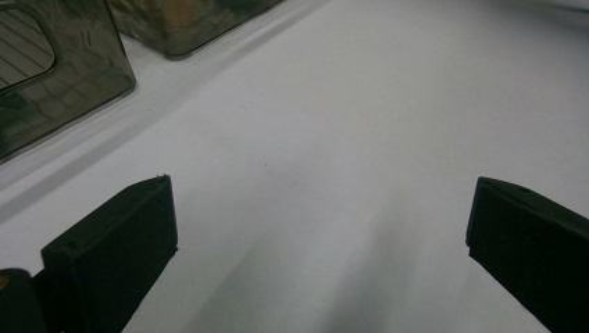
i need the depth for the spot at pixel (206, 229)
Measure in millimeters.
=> 131 millimeters.
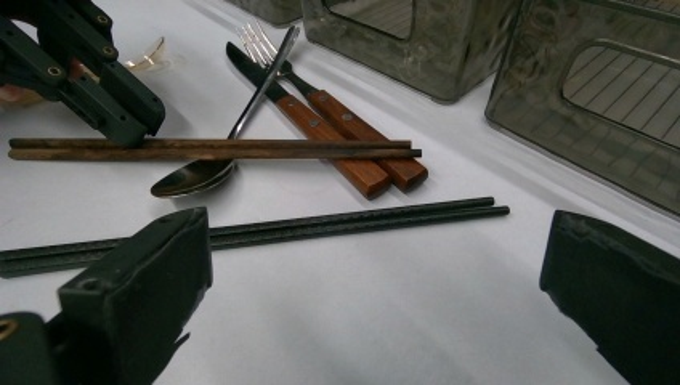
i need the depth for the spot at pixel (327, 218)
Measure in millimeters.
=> 168 millimeters.
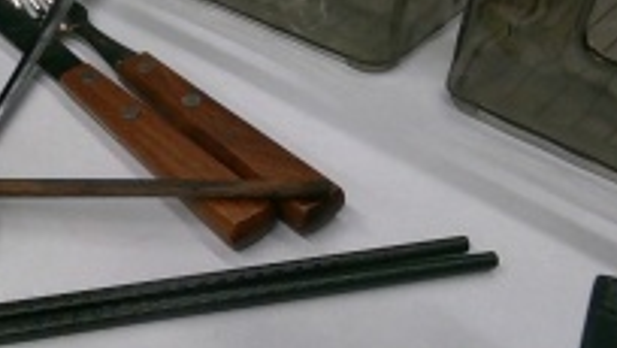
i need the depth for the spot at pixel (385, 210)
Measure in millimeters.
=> 191 millimeters.
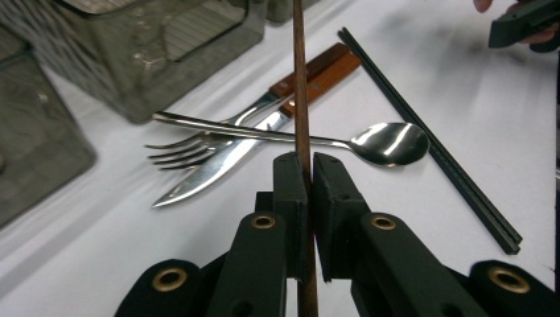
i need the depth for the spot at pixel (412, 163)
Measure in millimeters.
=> 190 millimeters.
